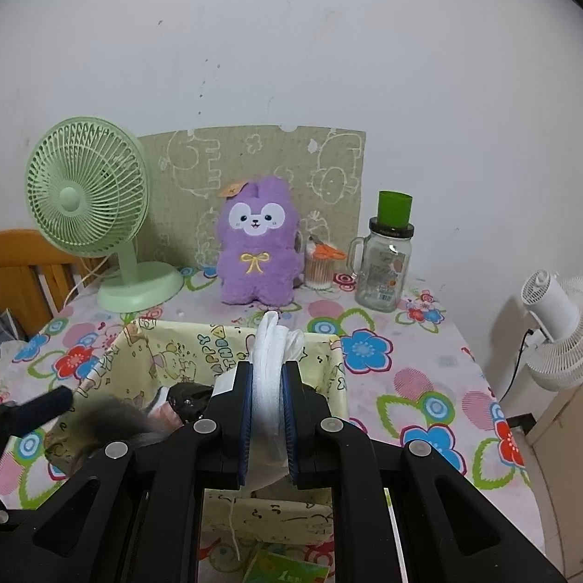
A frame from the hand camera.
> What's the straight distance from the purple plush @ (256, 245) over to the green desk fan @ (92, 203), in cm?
about 25.1 centimetres
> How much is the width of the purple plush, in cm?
about 12.5 centimetres
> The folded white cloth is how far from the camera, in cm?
about 11.4 centimetres
